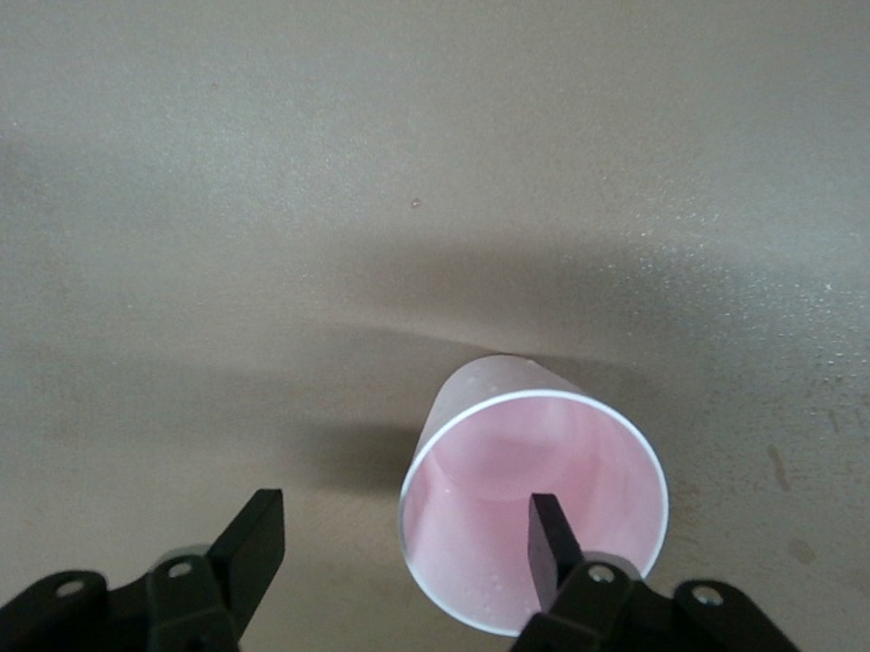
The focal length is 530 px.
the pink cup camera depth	8.8 inches.
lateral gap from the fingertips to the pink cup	Right: 1.6 inches.
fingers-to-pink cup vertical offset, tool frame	Up: 0.5 inches.
